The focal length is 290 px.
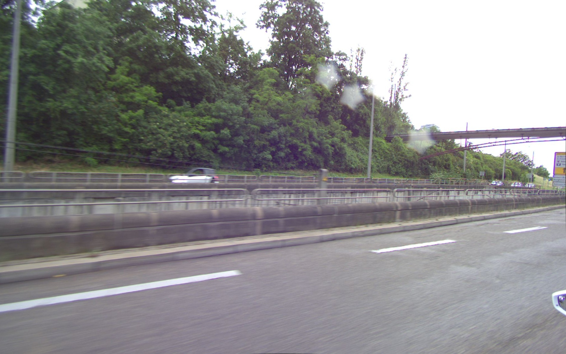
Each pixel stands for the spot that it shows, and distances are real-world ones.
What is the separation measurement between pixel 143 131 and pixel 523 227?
918 inches

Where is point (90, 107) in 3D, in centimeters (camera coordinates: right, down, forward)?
(-1353, -480, 2012)

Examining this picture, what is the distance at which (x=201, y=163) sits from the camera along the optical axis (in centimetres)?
2486

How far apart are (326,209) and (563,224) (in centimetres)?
959

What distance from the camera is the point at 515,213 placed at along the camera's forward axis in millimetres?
14010

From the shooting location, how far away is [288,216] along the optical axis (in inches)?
280

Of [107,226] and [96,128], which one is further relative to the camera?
[96,128]

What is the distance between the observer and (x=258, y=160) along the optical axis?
91.6 ft

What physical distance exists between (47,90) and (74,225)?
19526 millimetres

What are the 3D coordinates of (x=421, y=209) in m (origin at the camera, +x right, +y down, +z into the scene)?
(4.90, 1.06, 10.47)

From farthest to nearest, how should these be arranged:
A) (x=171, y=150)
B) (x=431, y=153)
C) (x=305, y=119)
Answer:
(x=431, y=153), (x=305, y=119), (x=171, y=150)

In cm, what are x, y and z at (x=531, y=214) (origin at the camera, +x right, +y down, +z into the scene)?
(1169, 162, 1378)

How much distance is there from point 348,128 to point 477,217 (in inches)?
1353

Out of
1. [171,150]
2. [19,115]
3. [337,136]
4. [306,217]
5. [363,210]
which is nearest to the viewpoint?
[306,217]

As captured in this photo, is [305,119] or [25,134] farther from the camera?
[305,119]

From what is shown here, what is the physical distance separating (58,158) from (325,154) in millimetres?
24515

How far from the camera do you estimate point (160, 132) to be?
854 inches

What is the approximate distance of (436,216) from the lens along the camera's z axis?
1054cm

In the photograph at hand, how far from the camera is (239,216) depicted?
20.9 feet

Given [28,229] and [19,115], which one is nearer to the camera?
[28,229]

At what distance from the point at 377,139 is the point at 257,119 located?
73.2 ft

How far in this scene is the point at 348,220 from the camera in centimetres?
829

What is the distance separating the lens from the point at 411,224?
362 inches
